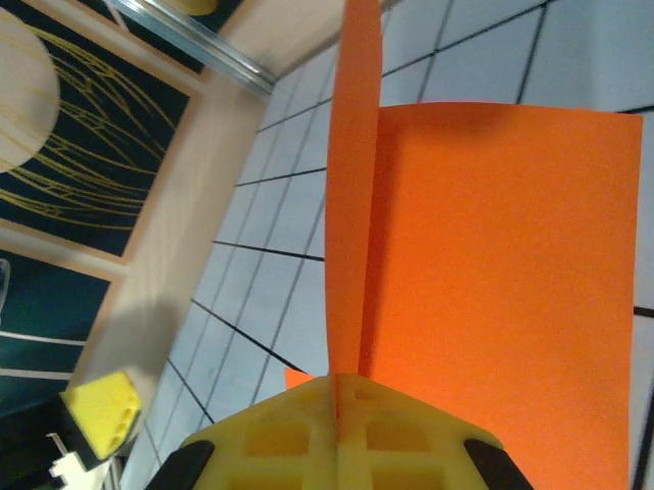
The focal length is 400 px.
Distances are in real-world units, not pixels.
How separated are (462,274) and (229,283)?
15.01 inches

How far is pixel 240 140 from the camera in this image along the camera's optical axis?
773 millimetres

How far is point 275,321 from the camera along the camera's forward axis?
16.23 inches

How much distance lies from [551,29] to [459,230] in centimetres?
14.8

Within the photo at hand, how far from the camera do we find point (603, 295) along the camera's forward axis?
18.0cm

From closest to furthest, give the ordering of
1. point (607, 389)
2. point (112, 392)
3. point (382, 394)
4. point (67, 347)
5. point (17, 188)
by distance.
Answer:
1. point (382, 394)
2. point (607, 389)
3. point (112, 392)
4. point (17, 188)
5. point (67, 347)

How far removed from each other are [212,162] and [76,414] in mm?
540

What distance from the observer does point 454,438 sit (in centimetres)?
6.3

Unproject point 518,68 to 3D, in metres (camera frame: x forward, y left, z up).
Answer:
(0.269, -0.129, 0.122)

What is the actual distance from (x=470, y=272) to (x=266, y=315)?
0.257 meters

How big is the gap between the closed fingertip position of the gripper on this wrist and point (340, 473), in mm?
38

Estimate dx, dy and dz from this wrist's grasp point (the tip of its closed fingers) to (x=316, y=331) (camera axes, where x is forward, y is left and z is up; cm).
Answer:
(25.5, 1.1, -3.6)

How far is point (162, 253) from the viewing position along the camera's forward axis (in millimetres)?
711

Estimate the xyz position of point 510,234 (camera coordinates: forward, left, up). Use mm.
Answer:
(219, -100, 8)

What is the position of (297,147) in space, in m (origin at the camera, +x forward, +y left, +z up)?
(0.526, 0.037, 0.133)

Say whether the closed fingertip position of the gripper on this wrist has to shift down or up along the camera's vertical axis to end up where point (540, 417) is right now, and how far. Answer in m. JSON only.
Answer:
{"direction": "down", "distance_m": 0.042}

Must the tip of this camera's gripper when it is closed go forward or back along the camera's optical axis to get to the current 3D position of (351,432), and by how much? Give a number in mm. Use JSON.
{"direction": "back", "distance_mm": 27}

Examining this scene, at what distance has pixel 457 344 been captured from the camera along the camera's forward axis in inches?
8.75

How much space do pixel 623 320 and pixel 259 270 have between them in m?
0.379

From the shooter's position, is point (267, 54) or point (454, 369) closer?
point (454, 369)

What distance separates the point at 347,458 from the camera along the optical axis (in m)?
0.059

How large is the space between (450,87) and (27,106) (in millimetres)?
620

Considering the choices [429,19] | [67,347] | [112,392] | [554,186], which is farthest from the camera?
[67,347]

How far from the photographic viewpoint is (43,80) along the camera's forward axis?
1.993 feet

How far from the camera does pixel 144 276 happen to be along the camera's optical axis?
2.289 feet

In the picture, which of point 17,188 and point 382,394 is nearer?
point 382,394

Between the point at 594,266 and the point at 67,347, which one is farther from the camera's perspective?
the point at 67,347
